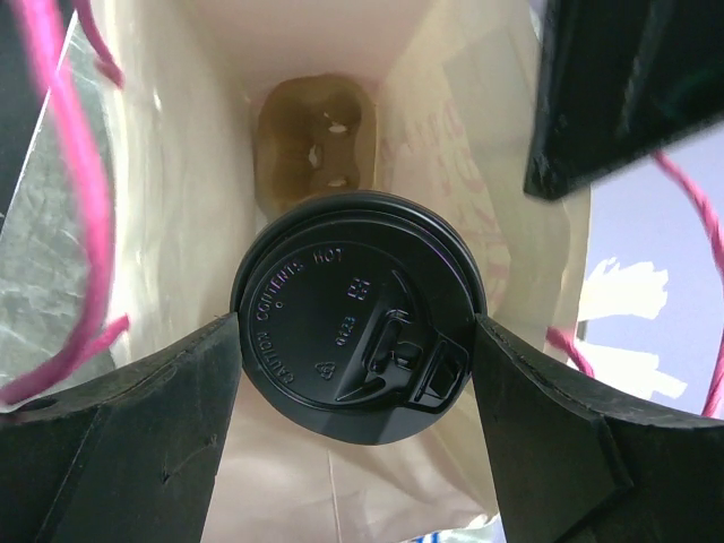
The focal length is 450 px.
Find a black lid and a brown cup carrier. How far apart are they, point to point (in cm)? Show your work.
Black lid: pixel (356, 328), depth ≈ 14.2 cm
Brown cup carrier: pixel (315, 141), depth ≈ 36.2 cm
Difference in the image plane ≈ 12.9 cm
Depth difference = 36.2 − 14.2 = 22.0 cm
Distance = √(difference in the image plane² + depth difference²) = √(12.9² + 22.0²) = 25.5 cm
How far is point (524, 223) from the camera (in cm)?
18.0
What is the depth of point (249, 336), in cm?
14.4
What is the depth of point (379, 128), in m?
0.34
